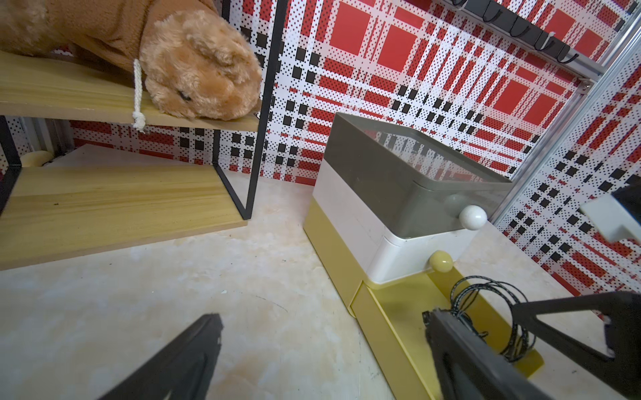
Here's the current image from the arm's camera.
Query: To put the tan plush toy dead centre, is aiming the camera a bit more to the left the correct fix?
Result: Yes.
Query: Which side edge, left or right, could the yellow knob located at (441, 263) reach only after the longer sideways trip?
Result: Left.
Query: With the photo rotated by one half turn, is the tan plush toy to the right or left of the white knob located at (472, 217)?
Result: Right.
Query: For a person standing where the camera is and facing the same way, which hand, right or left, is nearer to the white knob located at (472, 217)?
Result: Right.
